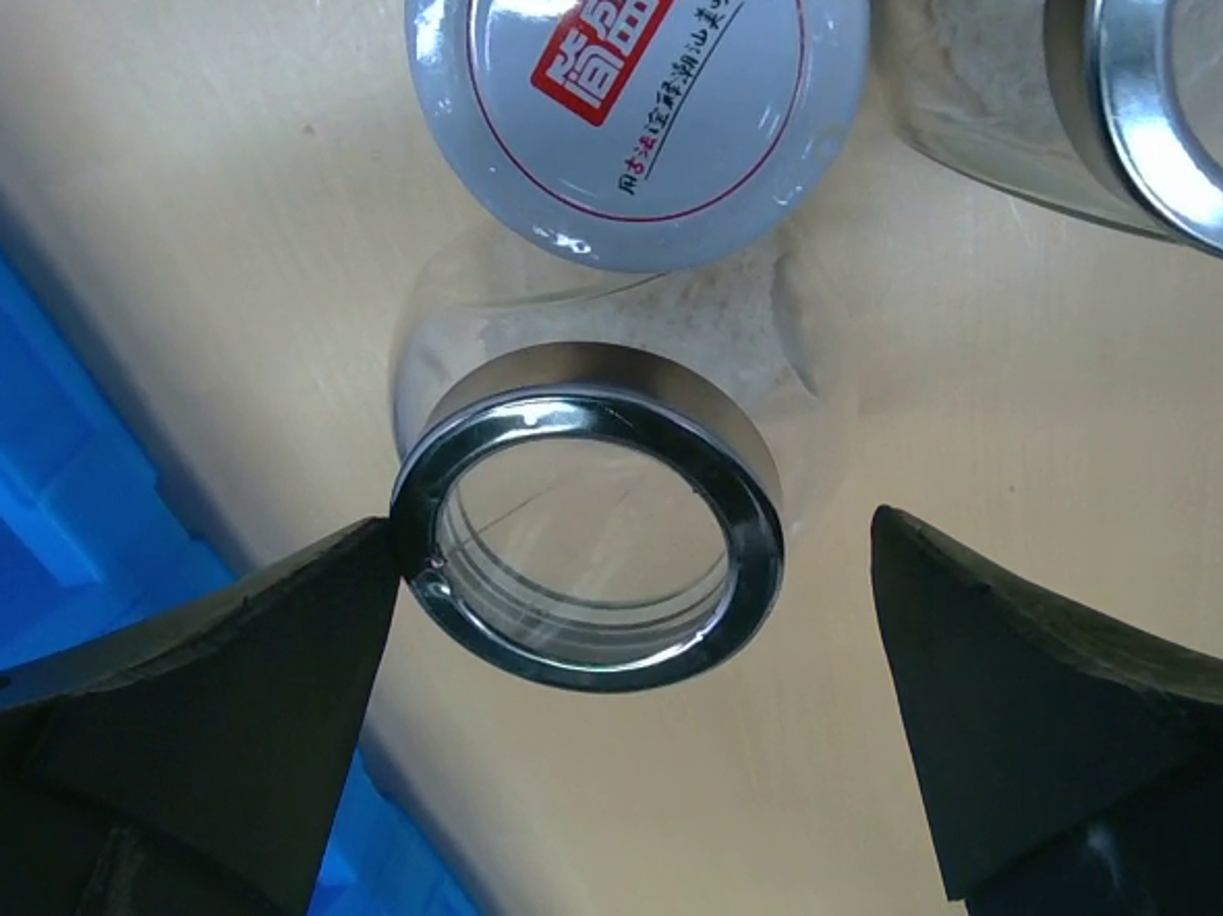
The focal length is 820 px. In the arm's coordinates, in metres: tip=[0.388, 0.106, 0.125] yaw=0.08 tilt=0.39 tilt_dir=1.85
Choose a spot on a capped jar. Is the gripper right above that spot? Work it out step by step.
Capped jar: at (631, 79)
Where the gripper would land: (670, 334)
Error right in the image: about 0.003 m
Error up in the image: about 0.076 m
Image right, in the arm's axes = (cos(yaw), sin(yaw)) = (cos(0.08), sin(0.08)) = (0.997, 0.080)
Image up, in the arm's axes = (-sin(yaw), cos(yaw)) = (-0.080, 0.997)
Move = error right * image right + error up * image up = 0.003 * (0.997, 0.080) + 0.076 * (-0.080, 0.997) = (-0.003, 0.076) m
Goal = tip + move = (0.388, 0.106) + (-0.003, 0.076) = (0.385, 0.182) m
Length of the move = sqrt((-0.003)^2 + 0.076^2) = 0.076 m
Lined up (within 0.02 m)? 0.076 >= 0.02, so no
